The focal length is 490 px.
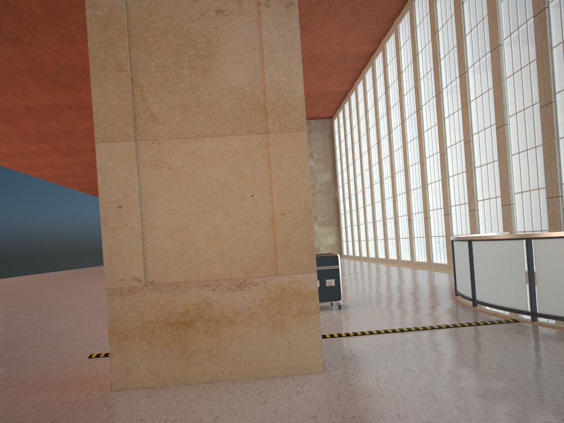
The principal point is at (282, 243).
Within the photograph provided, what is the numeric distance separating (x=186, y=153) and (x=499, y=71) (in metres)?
19.3

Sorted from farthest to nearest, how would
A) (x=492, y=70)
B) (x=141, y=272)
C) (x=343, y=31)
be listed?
1. (x=343, y=31)
2. (x=492, y=70)
3. (x=141, y=272)

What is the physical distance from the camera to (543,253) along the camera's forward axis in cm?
927

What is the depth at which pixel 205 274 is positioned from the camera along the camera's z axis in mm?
7018

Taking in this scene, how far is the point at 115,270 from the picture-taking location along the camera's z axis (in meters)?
6.91

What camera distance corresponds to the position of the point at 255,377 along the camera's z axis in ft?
23.0

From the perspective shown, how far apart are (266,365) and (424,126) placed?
2749 centimetres

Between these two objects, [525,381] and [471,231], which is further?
[471,231]

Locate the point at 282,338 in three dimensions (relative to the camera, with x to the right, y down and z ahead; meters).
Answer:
(0.00, 1.38, 7.06)

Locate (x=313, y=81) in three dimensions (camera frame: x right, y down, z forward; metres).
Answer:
(3.00, -15.59, 47.02)

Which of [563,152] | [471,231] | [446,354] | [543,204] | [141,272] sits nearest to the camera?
[141,272]

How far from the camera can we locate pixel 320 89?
49.6m

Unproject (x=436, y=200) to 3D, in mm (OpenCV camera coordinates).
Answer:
(9503, -2660, 29980)

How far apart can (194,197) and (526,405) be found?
4899 millimetres

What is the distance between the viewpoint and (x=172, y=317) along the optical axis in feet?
22.8

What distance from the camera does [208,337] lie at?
6.98 meters

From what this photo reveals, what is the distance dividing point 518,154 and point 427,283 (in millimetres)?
7231

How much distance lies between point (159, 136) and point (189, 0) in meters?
2.01

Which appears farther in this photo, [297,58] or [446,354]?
[446,354]

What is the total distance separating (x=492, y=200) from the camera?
76.2ft

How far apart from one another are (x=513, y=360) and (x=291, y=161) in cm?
429

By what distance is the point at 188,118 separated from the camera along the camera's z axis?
7.02 meters
